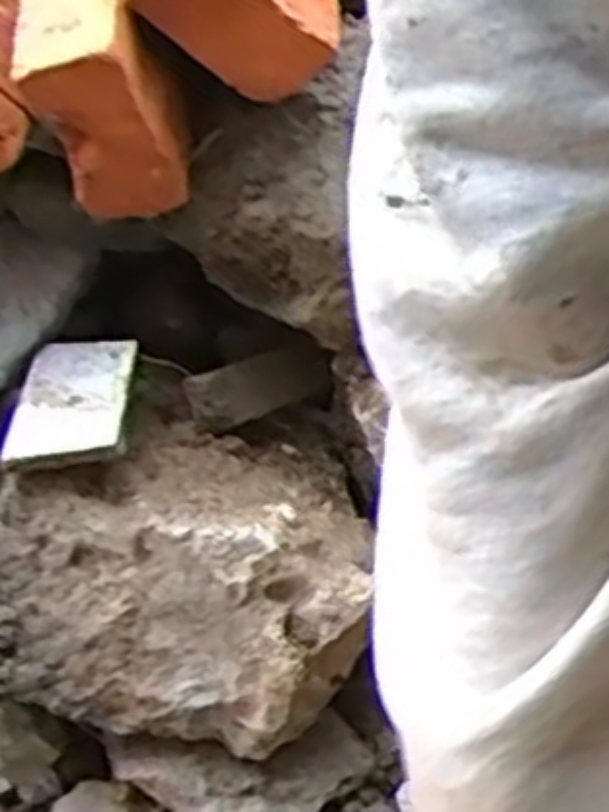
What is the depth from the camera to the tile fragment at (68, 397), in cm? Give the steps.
Opposite edges: (1, 466), (136, 342)
True span across the view ≈ 7.5 cm
Apparent span = sqrt((136 - 1)^2 + (466 - 342)^2) = 183 px
Focal length ≈ 1240 px
Distance = focal length * true span / apparent span = 1240 * 7.5 / 183 = 50.8 cm
